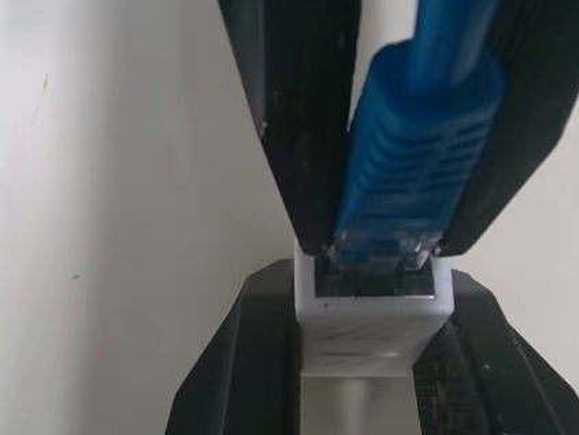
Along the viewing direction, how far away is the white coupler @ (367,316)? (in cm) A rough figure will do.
7
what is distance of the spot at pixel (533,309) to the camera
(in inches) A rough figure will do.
4
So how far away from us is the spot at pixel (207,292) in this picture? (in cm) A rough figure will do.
10
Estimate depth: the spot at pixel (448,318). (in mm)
73
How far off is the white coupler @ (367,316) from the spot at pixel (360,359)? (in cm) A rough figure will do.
2
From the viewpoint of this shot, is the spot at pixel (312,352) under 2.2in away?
No
